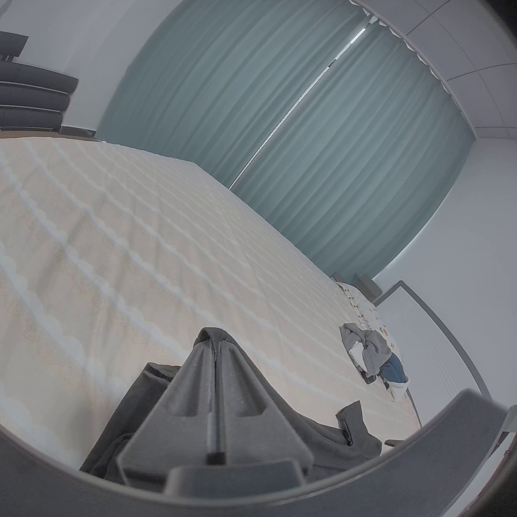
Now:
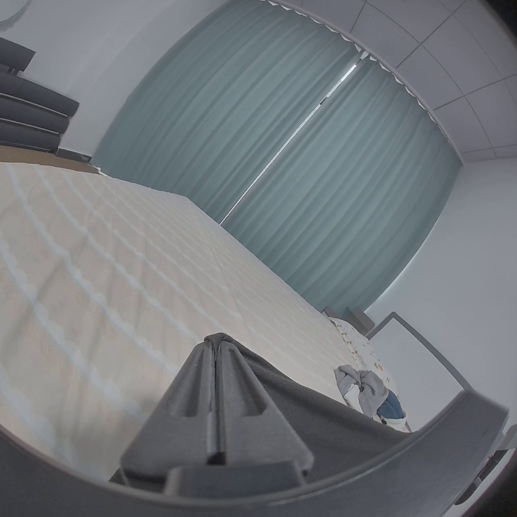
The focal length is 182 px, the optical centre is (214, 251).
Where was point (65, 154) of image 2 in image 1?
[68, 131]
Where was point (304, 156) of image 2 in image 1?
[313, 118]
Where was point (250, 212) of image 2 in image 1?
[259, 176]
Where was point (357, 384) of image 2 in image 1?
[362, 342]
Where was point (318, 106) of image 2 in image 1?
[327, 68]
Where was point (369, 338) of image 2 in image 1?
[376, 304]
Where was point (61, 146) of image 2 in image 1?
[64, 123]
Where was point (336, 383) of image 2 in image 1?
[341, 339]
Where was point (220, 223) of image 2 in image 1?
[231, 188]
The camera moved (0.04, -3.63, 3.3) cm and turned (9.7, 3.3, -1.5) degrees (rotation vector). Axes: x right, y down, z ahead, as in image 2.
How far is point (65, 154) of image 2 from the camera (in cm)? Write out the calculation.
Same point in image 1: (68, 131)
Lens distortion: too large to triangulate
Depth by eye ≈ 142.2 cm
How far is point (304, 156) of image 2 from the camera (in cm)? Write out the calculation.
Same point in image 1: (313, 118)
Lens distortion: too large to triangulate
Depth by eye ≈ 131.6 cm
